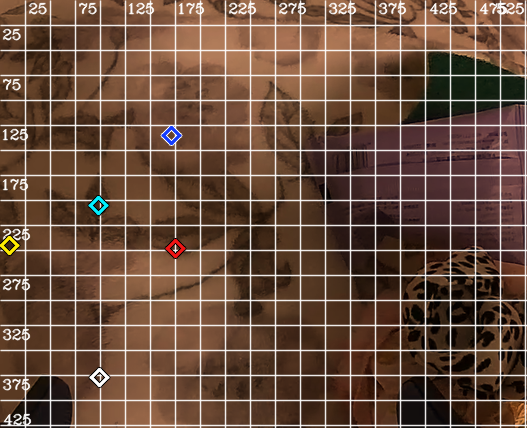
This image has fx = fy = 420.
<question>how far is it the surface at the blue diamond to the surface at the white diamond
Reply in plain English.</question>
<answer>About 0.114 metres.</answer>
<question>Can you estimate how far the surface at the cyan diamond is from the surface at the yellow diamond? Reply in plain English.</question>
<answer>Somewhere around 0.045 metres.</answer>
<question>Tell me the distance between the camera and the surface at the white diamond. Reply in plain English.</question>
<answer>The depth is 0.152 metres.</answer>
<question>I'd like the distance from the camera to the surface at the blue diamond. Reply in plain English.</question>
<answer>That's 0.193 metres.</answer>
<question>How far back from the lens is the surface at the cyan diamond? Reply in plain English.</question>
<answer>Somewhere near 0.176 metres.</answer>
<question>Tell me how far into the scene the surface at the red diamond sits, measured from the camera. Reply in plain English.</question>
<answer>Looks like 0.176 metres.</answer>
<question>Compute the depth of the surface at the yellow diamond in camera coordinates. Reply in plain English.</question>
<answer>Close to 0.162 metres.</answer>
